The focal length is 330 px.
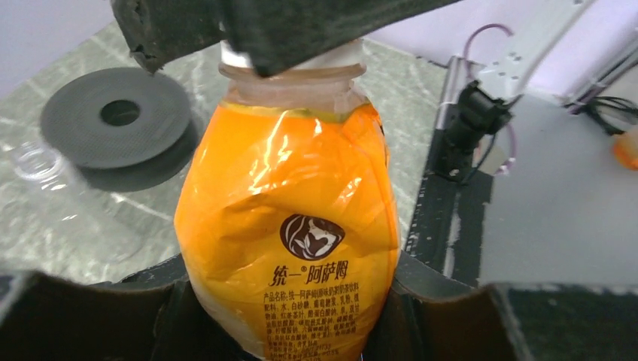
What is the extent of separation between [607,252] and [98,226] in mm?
811

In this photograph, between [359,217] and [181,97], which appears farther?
[181,97]

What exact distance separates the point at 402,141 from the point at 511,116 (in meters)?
0.184

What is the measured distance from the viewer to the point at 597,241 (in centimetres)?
56.3

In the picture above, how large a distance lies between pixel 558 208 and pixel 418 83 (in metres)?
0.372

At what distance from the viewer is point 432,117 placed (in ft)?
2.210

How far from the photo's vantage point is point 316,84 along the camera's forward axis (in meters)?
0.065

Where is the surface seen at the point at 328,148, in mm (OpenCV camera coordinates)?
(2, -6, 62)

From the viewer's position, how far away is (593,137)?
718 mm

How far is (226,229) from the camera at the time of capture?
0.200 ft

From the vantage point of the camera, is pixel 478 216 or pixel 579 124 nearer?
pixel 478 216

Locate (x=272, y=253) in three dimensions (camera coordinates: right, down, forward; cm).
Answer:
(-0.9, 1.4, 6.5)

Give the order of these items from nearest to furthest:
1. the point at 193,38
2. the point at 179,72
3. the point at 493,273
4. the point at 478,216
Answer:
the point at 193,38 < the point at 493,273 < the point at 478,216 < the point at 179,72

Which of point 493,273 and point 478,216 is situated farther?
point 478,216

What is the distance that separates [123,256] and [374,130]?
46.1cm

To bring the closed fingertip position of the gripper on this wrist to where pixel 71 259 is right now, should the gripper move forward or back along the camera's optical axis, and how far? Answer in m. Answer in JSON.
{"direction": "forward", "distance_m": 0.267}

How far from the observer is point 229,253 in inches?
2.51

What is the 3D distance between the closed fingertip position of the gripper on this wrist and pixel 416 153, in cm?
50.5

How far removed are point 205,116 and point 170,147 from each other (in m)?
0.140

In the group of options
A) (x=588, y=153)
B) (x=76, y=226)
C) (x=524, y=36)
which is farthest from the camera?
(x=588, y=153)

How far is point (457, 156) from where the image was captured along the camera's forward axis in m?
0.598

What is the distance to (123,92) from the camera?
497 mm

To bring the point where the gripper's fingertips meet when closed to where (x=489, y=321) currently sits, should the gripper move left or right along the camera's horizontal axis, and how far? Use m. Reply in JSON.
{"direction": "right", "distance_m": 0.024}

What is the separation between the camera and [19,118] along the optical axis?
51.9cm

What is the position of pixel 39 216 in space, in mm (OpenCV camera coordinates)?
(-382, 47, 439)

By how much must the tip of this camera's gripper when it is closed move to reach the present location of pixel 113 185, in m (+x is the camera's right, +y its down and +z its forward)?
(-0.292, -0.013, 0.319)
